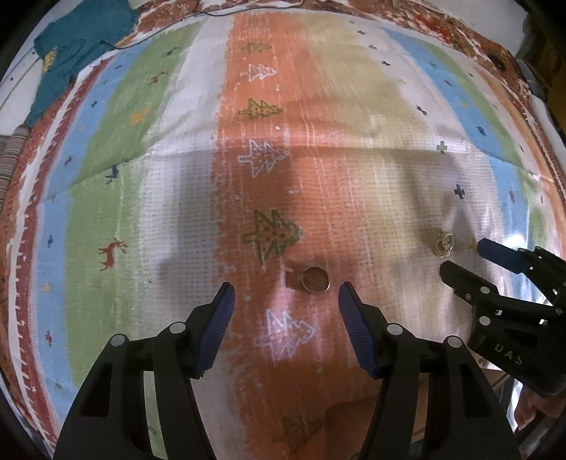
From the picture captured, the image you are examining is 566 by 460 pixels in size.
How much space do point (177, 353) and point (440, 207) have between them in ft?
0.72

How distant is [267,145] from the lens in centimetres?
17.4

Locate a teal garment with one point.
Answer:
(81, 46)

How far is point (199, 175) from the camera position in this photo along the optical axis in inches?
6.34

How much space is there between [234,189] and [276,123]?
0.08 metres

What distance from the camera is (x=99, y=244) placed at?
141 millimetres

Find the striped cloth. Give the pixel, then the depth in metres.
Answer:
[354, 170], 0.170 metres

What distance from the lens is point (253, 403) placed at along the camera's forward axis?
0.11 metres

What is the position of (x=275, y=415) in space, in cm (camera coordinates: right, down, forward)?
(-0.8, 12.7, 11.2)

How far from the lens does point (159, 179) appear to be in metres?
0.16

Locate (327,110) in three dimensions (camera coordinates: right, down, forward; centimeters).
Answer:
(4.1, -12.2, 19.0)

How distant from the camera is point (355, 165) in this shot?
0.17 m

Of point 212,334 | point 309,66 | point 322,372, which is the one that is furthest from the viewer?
point 309,66

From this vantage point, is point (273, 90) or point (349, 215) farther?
point (273, 90)

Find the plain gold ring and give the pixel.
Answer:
(316,280)

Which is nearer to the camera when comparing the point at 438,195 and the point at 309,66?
the point at 438,195

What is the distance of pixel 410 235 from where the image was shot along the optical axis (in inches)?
6.26

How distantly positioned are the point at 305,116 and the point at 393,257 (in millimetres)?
149

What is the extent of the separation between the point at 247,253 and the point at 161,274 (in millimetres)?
67

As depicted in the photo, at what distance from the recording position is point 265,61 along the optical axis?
0.21m
